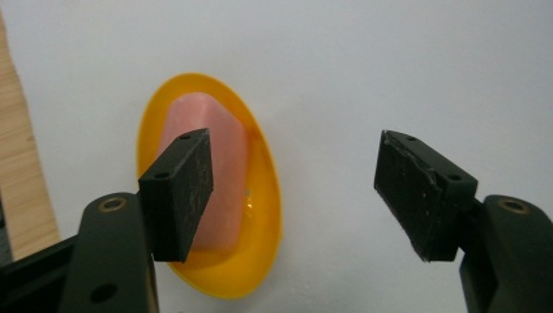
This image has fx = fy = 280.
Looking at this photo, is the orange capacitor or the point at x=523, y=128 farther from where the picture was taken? No orange capacitor in this image
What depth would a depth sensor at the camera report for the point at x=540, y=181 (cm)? About 22.0 cm
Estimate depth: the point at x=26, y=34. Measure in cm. About 23.8 cm
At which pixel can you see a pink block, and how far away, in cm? x=224, y=162, 15.5 cm
